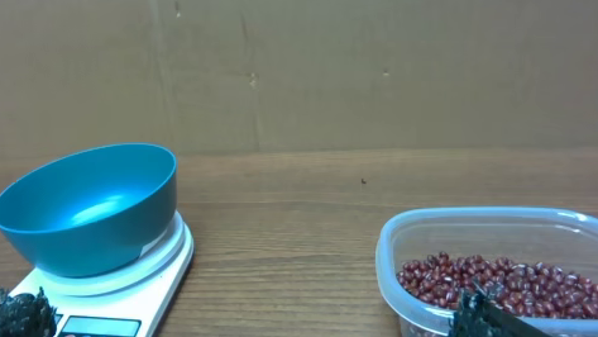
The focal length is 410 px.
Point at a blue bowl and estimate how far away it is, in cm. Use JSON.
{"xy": [114, 194], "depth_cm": 45.8}
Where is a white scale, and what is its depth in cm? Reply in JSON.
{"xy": [111, 305], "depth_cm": 34.1}
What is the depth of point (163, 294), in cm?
34.9
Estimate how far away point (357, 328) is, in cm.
31.7
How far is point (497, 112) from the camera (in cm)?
54.8
